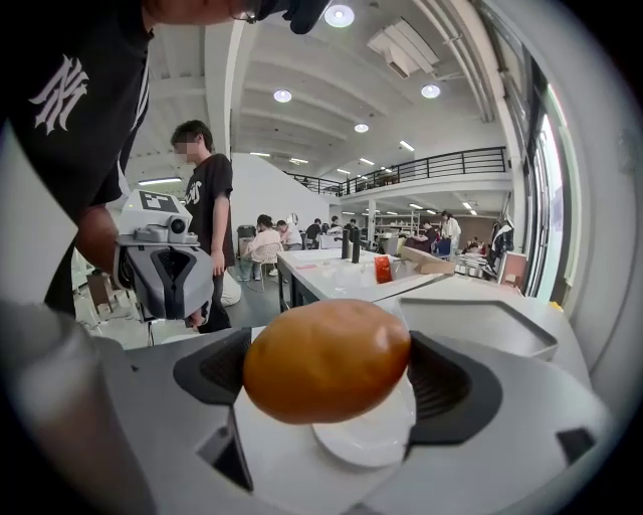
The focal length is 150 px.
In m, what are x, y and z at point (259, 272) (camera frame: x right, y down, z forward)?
(-1.142, 0.304, 2.623)

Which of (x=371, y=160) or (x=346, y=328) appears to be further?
(x=371, y=160)

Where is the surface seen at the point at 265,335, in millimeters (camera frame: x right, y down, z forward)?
(-36, 50, 85)

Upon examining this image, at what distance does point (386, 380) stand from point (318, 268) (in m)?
0.685

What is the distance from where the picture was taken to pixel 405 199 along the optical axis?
18.428 ft

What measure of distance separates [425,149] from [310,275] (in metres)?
6.648

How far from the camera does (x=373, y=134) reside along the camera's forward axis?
504.7 centimetres

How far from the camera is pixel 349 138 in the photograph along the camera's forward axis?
18.331ft

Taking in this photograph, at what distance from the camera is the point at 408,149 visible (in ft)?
16.626

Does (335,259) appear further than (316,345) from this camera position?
Yes

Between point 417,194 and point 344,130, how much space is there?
4.009 meters

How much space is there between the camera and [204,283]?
113 millimetres

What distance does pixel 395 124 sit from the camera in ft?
14.497

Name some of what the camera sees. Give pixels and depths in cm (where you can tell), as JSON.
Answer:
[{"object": "roll", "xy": [328, 360], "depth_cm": 7.0}, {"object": "bare plate", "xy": [375, 433]}]

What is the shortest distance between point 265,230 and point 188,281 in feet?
7.375

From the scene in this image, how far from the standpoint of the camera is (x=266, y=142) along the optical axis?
5.685 m

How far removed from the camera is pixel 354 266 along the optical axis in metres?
0.806
